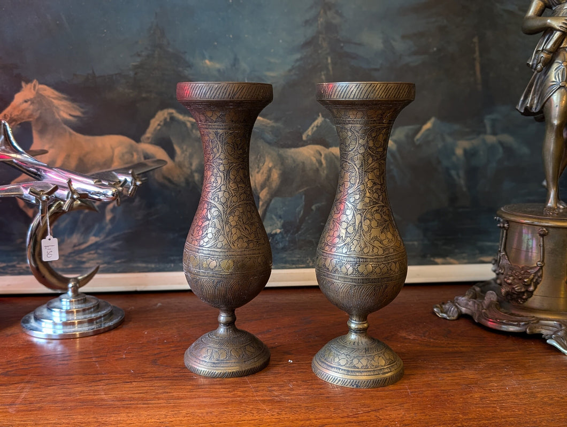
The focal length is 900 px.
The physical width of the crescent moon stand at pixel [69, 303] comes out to 86 millimeters.
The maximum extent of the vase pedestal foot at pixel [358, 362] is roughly 74 millimeters.
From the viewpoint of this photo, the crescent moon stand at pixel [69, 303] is 845 millimeters away.
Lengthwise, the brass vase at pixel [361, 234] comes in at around 241 millimeters.
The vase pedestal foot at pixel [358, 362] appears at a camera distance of 730 millimeters.
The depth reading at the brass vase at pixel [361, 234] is 710 millimeters.
